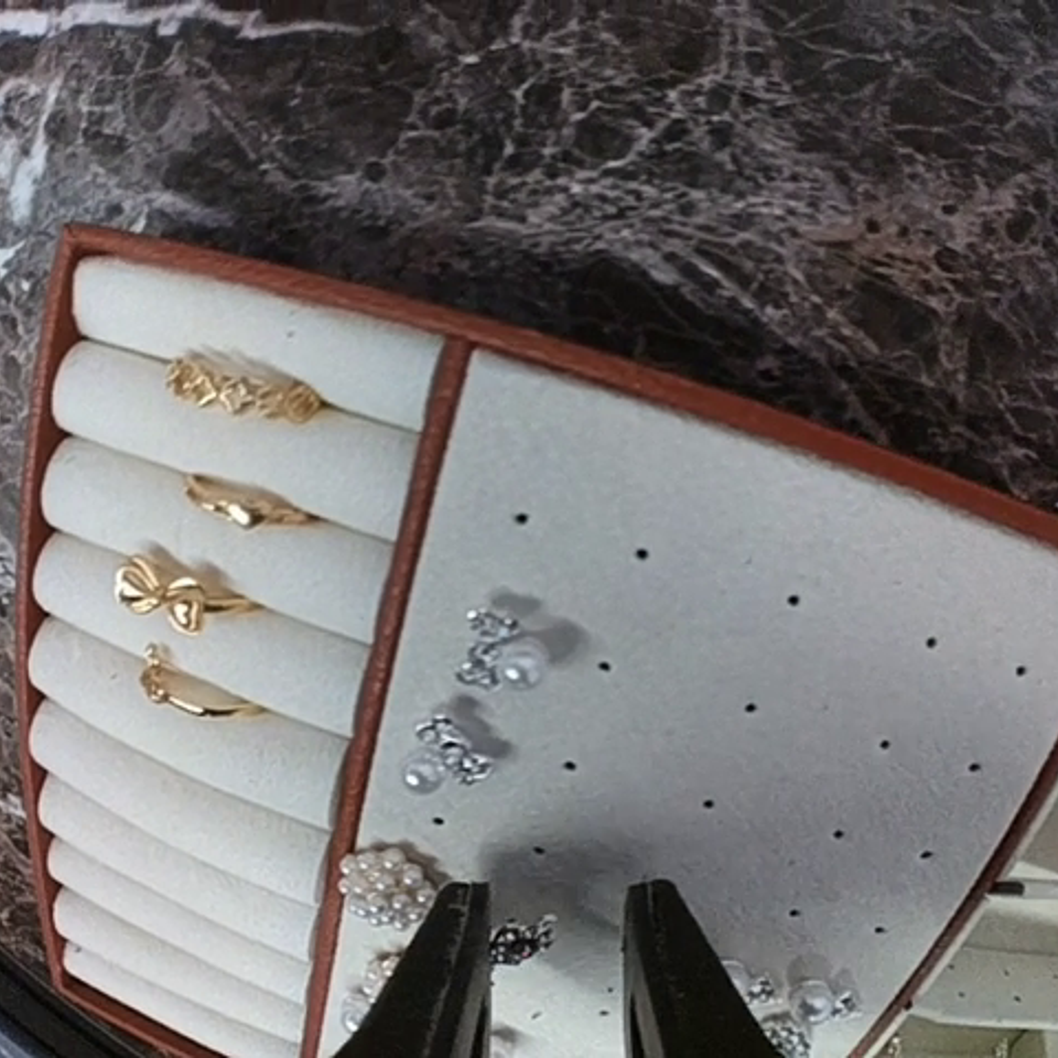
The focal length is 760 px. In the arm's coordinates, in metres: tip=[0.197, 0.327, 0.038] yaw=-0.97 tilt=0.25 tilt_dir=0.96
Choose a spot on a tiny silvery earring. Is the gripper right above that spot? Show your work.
Tiny silvery earring: at (510, 655)
Spot straight below the gripper: (559, 900)
Offset right in the image ≈ -0.006 m
Offset up in the image ≈ 0.038 m
Image right, in the arm's axes = (cos(yaw), sin(yaw)) = (cos(-0.97), sin(-0.97)) = (0.565, -0.825)
Image up, in the arm's axes = (-sin(yaw), cos(yaw)) = (0.825, 0.565)
Move = offset right · image right + offset up · image up = -0.006 · (0.565, -0.825) + 0.038 · (0.825, 0.565) = (0.028, 0.026) m
Goal = tip + move = (0.197, 0.327) + (0.028, 0.026) = (0.225, 0.353) m
Length of the move = √(0.028² + 0.026²) = 0.038 m
Lined up (within 0.02 m)? 0.038 ≥ 0.02, so no
